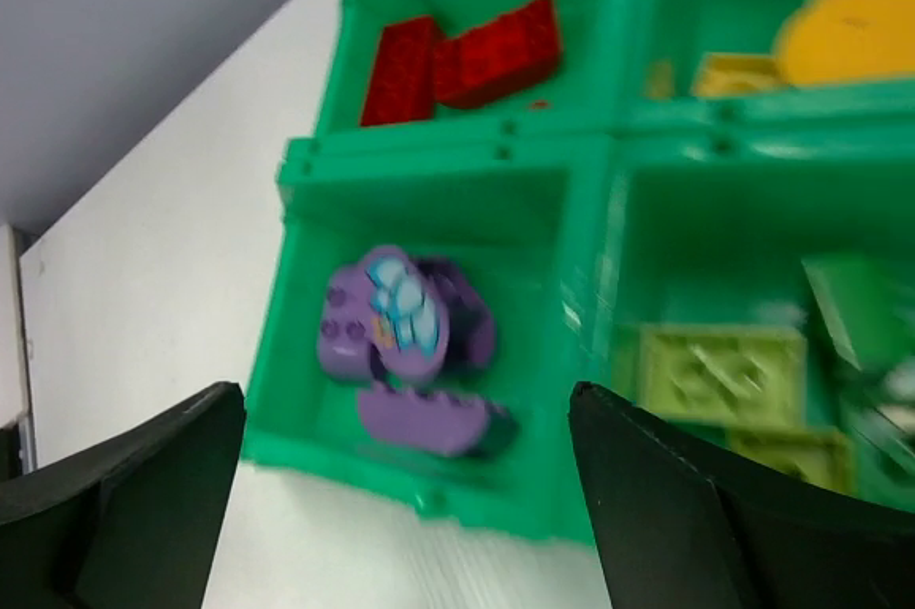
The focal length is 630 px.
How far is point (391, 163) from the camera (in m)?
0.229
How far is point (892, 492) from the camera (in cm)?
18.1
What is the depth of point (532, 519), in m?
0.169
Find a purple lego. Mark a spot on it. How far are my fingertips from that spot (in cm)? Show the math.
Where the fingertips would meet: at (403, 396), depth ≈ 14.9 cm
Purple lego: at (442, 423), depth ≈ 23.7 cm
Ahead = object depth - fingertip depth = 23.7 - 14.9 = 8.8 cm
Right of the fingertips ≈ 1.5 cm
Down from the fingertips ≈ 2.2 cm
Total distance = √(ahead² + right² + down²) = √(8.8² + 1.5² + 2.2²) = 9.2 cm
